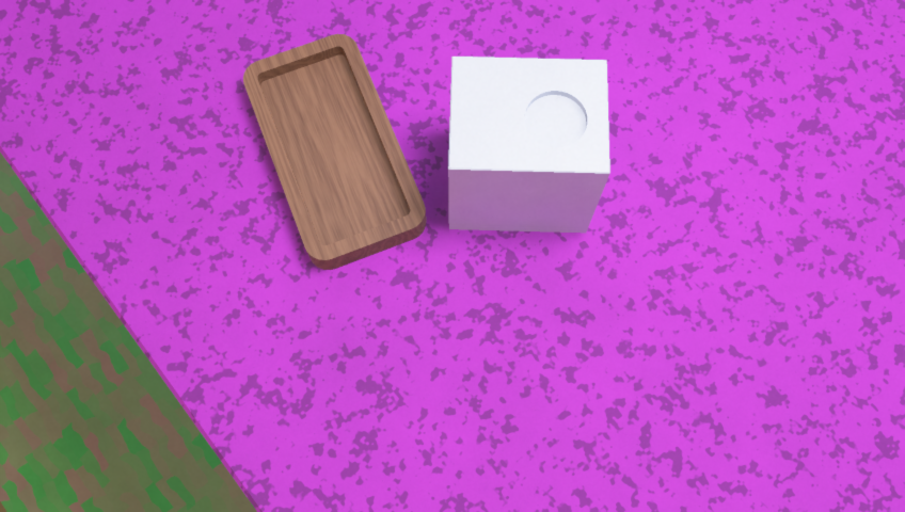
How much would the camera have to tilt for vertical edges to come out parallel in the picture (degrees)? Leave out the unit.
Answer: 72
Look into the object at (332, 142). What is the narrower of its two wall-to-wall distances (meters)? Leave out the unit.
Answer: 0.045
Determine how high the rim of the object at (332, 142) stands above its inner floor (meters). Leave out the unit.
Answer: 0.008
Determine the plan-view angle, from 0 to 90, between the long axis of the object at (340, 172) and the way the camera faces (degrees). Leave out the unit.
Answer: 22
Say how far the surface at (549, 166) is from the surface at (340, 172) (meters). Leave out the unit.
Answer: 0.116
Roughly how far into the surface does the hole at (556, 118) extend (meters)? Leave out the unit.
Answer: 0.004
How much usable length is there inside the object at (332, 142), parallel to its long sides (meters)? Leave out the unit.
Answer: 0.096
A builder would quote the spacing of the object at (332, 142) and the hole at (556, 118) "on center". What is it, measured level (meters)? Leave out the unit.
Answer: 0.101
